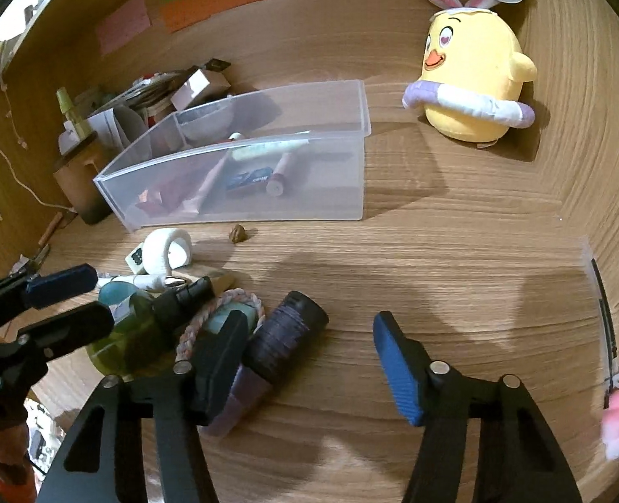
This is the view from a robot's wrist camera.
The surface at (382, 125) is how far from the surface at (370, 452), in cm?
Roughly 35.0 cm
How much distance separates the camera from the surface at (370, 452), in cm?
Roughly 9.2 cm
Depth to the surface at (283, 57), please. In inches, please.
Roughly 12.6 in
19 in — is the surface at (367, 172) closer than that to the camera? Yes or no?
Yes
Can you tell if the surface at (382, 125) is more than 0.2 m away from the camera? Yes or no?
Yes
